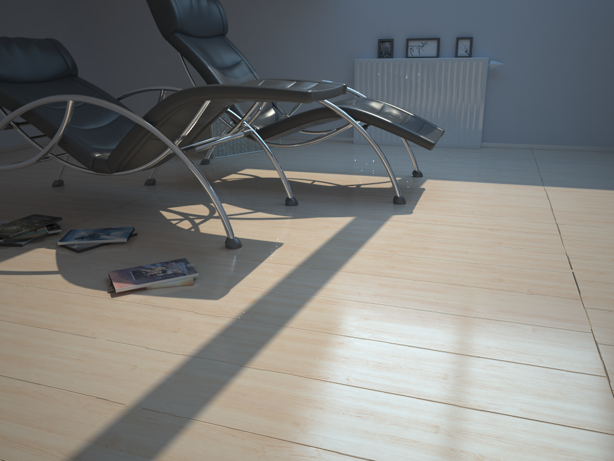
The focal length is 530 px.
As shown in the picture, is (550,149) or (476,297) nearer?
(476,297)

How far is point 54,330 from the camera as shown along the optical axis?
1708 mm

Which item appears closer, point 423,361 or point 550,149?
point 423,361

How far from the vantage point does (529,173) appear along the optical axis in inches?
152

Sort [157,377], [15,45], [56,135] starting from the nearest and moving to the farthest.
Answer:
[157,377], [56,135], [15,45]

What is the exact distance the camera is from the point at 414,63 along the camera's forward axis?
4.85m

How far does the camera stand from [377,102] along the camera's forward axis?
359cm

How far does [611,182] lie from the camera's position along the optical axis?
3569mm

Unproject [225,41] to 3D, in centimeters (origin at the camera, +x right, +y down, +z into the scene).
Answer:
(-59, -138, 388)

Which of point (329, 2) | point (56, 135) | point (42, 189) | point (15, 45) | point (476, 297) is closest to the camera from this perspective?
point (476, 297)

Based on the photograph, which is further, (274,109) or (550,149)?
(550,149)

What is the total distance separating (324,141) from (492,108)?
5.35 ft

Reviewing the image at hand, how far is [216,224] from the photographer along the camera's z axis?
9.08 feet

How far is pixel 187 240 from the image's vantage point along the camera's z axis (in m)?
2.53

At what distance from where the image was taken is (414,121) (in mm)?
3461

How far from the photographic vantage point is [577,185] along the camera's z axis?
3.50 meters

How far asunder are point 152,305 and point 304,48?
13.1 feet

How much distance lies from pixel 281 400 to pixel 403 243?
128 centimetres

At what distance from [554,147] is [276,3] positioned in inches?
117

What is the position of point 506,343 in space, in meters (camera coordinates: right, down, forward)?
(0.60, 0.34, 1.60)

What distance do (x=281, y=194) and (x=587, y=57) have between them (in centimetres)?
303

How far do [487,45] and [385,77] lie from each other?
0.92 metres

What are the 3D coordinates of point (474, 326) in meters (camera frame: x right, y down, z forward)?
(0.53, 0.31, 1.70)
